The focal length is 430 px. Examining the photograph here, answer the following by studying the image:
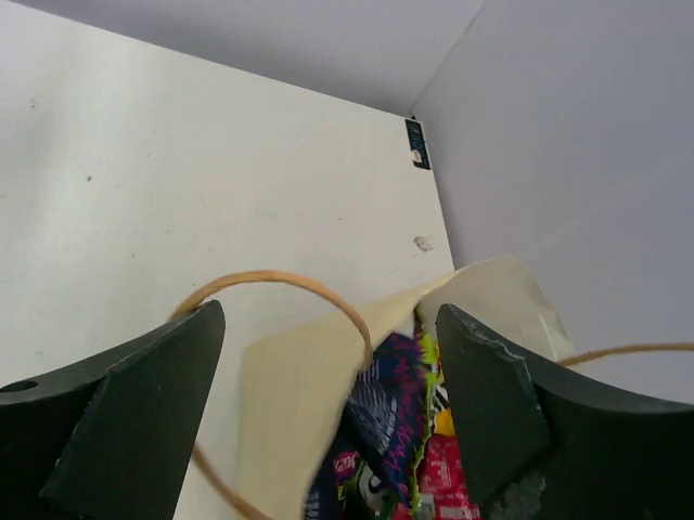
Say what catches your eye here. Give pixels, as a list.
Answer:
- brown loop handle (272, 276)

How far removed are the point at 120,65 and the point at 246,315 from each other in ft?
1.26

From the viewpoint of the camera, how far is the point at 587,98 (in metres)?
0.47

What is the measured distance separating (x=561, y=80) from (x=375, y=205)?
285 millimetres

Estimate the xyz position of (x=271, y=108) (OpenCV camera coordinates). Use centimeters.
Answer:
(-11.5, -23.9, 64.2)

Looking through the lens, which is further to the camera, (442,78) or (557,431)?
(442,78)

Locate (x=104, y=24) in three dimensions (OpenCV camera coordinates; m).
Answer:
(-0.354, -0.353, 0.612)

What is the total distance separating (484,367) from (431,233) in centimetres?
57.1

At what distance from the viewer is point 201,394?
128 millimetres

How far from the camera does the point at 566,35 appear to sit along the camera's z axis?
50.4 centimetres

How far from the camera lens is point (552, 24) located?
523mm

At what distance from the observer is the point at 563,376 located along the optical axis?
0.278 ft

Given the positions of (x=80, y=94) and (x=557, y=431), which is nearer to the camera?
(x=557, y=431)

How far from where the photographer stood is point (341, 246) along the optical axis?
1.881 feet

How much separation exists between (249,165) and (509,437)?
544 mm

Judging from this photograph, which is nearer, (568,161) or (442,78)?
(568,161)

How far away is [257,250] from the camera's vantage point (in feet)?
1.70

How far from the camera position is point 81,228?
0.44 meters
